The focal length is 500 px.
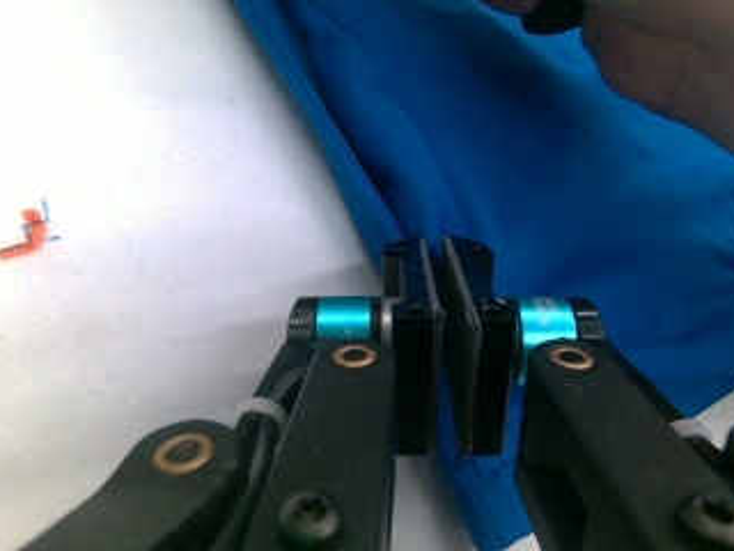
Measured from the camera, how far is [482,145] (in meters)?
0.149

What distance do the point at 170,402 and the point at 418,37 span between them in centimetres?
12.7

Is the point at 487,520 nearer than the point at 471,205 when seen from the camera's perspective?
Yes

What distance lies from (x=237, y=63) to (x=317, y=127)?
0.119ft

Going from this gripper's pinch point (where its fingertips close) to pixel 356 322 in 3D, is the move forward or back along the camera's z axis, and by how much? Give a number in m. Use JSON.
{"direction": "back", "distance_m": 0.026}

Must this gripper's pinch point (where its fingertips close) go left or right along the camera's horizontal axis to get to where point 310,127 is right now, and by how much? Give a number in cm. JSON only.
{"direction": "left", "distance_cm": 2.9}

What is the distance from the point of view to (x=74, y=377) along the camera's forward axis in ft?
0.294

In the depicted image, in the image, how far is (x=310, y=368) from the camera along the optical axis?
7.2 centimetres

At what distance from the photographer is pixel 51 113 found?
0.365 ft

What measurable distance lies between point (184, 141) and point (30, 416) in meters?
0.066

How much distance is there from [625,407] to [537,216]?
0.092 m

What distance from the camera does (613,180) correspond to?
167 millimetres

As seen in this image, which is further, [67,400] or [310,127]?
[310,127]

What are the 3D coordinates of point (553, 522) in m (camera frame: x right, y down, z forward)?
(0.027, 0.035, 0.069)

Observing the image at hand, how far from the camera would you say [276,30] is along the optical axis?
0.421 ft

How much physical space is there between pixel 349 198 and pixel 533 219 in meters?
0.061

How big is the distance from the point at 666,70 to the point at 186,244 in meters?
0.124

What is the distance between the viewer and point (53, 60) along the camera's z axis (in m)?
0.118

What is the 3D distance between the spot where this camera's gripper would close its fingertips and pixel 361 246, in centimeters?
1.8

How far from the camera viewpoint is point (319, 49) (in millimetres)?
129

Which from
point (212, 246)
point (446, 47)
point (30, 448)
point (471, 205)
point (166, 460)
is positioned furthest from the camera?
point (446, 47)

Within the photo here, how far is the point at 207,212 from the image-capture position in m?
0.113

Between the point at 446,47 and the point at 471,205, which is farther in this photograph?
the point at 446,47

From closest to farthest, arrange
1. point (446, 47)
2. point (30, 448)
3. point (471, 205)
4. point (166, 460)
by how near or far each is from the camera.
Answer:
point (166, 460) → point (30, 448) → point (471, 205) → point (446, 47)

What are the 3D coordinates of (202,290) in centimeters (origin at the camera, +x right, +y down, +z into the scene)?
(-3.4, 0.3, 10.4)

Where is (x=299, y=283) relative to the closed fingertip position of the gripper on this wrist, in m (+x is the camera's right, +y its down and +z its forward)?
(-0.030, 0.000, 0.001)

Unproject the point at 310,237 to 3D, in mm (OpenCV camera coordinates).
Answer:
(-13, -9, 119)
